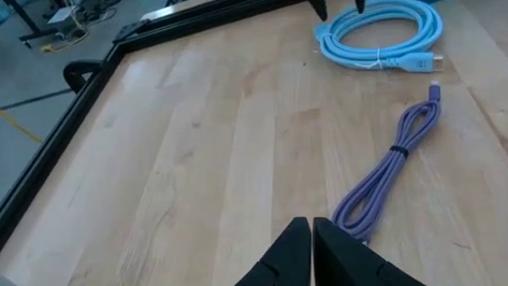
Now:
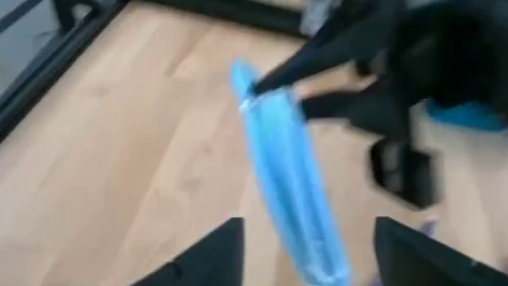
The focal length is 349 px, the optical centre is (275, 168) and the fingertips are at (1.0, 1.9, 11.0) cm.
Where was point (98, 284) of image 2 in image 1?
[115, 259]
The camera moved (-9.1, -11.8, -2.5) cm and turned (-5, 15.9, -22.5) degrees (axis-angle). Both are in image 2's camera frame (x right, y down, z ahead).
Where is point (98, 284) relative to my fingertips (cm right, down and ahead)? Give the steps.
Match in image 1: (115, 259)
Lens distortion: small
Corrected for the turn = (115, 259) rotated by (5, -15.9, 22.5) degrees = (-41, 141)
Shift in y = 141 - 284 = -143 px
Pixels from centre = 141 - 168 = -27 px
Depth = (focal length × move down - pixels from centre × move ahead) / shift = (349 × (-11.8) - (-27) × (-2.5)) / (-143) = (-4118.2 - 67.5) / (-143) = -4185.7 / (-143) = 29.3 cm
Right of the camera ≈ -15.0 cm
Down from the camera ≈ 9.8 cm
Offset = (right, down, depth) - fingertips = (-15.0, 9.8, 29.3) - (1.0, 1.9, 11.0) = (-16.0, 7.9, 18.3) cm
Between the fingers? no
